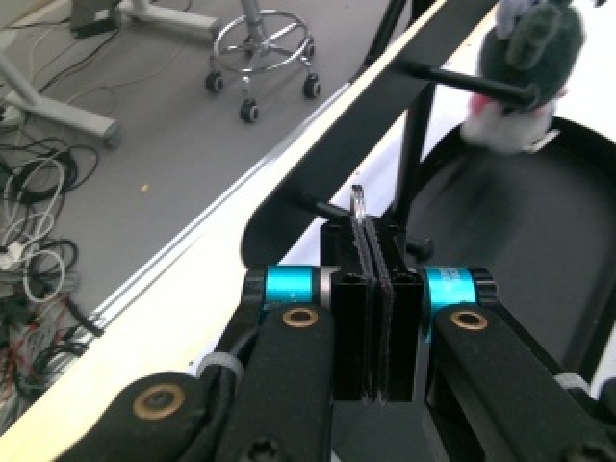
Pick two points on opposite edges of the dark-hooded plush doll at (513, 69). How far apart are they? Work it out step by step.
Actual size ≈ 5.1 cm
Edges: (479, 57), (562, 88)
Size in the image = √((562 − 479)² + (88 − 57)²) = 89 px
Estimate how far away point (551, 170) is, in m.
0.34
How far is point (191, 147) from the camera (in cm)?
134.4
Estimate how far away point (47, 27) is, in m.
1.85
